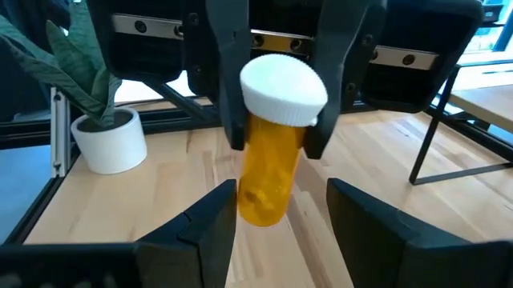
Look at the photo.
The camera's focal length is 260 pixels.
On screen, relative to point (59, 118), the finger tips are lower.
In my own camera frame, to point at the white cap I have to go up.
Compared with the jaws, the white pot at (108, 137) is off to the left.
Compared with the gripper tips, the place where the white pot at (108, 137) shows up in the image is higher.
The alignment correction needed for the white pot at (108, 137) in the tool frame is 24.0 centimetres to the left and 7.0 centimetres down.
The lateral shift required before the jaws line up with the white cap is 0.3 centimetres to the left.
